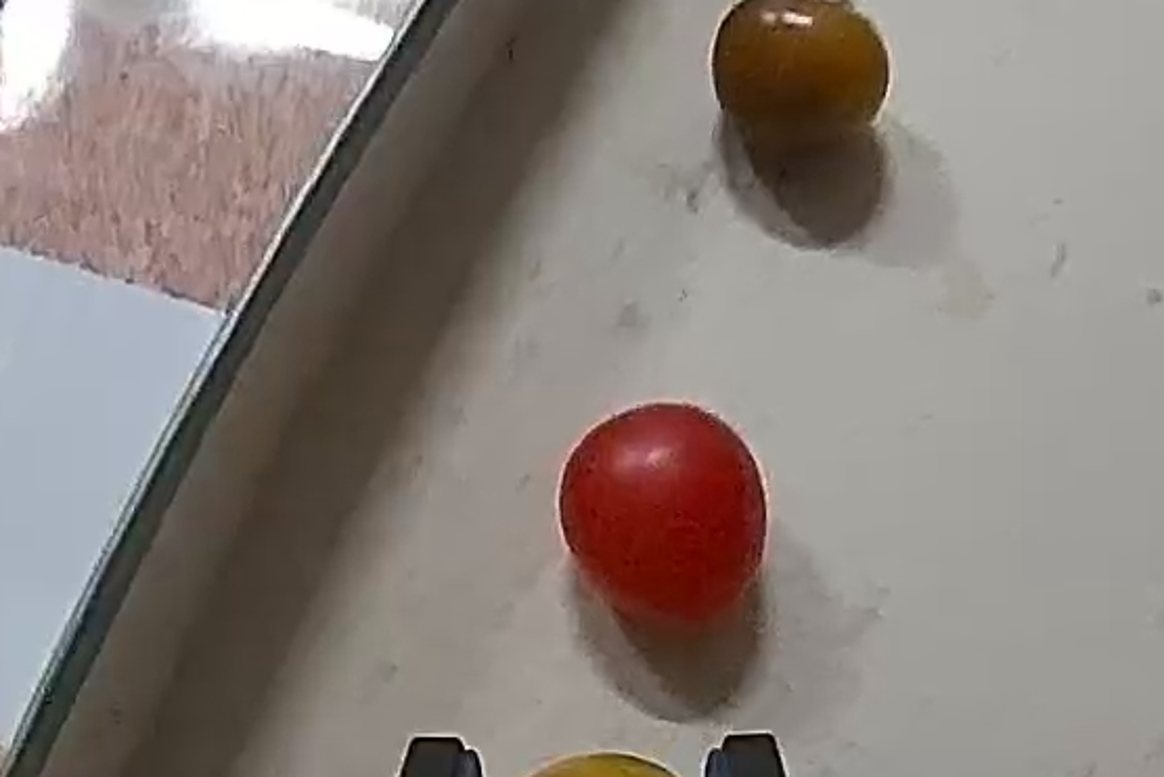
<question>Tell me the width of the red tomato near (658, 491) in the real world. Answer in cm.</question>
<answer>That'd be about 2.2 cm.</answer>
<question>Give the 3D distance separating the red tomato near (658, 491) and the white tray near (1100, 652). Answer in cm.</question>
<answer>Roughly 6.2 cm.</answer>
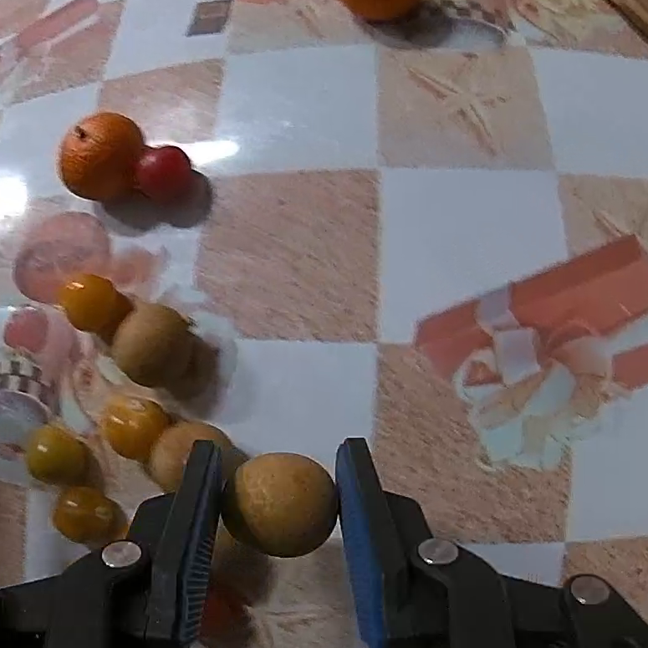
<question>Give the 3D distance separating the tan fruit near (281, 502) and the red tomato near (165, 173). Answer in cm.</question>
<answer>Roughly 12.7 cm.</answer>
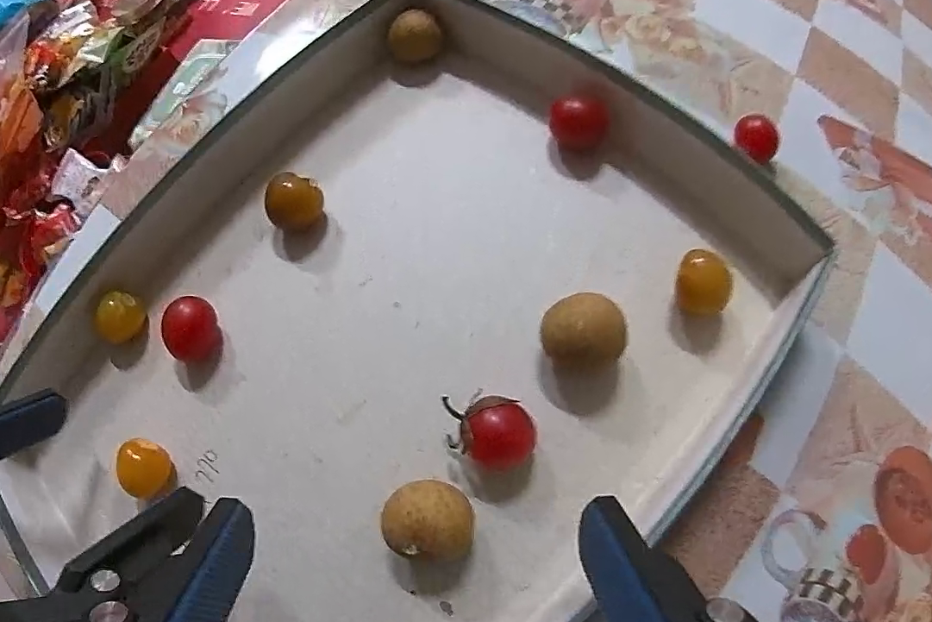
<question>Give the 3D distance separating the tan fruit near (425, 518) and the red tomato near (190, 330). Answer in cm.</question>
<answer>Roughly 10.6 cm.</answer>
